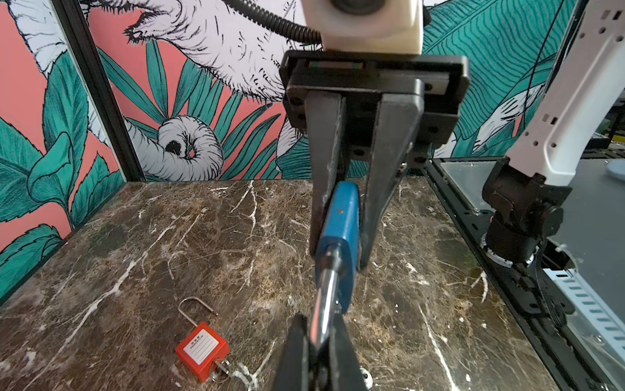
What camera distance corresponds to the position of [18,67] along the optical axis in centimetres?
44.4

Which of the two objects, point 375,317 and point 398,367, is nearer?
point 398,367

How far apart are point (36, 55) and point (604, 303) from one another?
969mm

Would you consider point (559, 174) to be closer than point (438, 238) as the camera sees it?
Yes

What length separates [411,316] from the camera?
14.27 inches

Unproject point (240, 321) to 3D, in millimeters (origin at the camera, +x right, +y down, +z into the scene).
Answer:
(-95, 154, 367)

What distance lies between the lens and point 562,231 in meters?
0.468

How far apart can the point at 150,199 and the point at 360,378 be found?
63.3cm

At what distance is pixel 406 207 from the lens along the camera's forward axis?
0.540 meters

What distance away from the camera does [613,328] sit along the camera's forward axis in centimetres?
33.6

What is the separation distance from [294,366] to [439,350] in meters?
0.328

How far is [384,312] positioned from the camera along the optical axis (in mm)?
366

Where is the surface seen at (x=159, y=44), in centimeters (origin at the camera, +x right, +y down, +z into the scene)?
(-32.0, -29.7, 54.7)

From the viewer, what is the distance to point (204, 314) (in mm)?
375

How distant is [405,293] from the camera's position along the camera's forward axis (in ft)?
1.272

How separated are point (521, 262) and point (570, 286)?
2.69 inches

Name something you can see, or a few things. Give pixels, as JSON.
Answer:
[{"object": "key ring", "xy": [221, 370]}]

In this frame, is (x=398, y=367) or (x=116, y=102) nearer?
(x=398, y=367)
